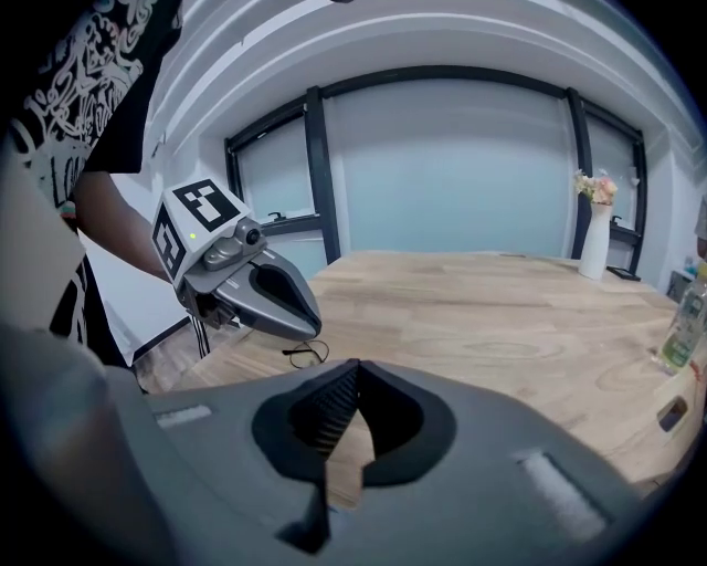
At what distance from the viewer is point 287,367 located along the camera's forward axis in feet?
0.64

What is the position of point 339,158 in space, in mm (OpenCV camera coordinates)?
(-104, -780, 940)

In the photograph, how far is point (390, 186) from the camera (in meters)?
0.92

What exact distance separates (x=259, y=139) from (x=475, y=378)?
1758mm

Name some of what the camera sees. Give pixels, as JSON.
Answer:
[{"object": "glasses", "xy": [304, 355]}]

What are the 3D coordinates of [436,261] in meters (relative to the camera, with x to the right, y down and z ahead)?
(0.272, -0.060, 0.527)

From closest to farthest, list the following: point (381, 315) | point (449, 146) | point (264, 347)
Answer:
point (264, 347), point (381, 315), point (449, 146)

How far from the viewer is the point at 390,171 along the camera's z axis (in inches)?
34.96

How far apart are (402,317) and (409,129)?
107.1 cm

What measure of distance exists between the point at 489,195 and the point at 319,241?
1.16 meters

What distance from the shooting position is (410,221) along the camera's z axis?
972mm

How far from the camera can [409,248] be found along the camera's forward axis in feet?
3.42

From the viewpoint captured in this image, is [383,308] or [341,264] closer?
[383,308]

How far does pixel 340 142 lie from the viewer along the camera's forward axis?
2.925 feet

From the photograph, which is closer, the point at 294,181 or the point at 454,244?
the point at 454,244

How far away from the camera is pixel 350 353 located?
8.38 inches

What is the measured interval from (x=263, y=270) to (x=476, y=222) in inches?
43.83

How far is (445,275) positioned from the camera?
0.41 meters
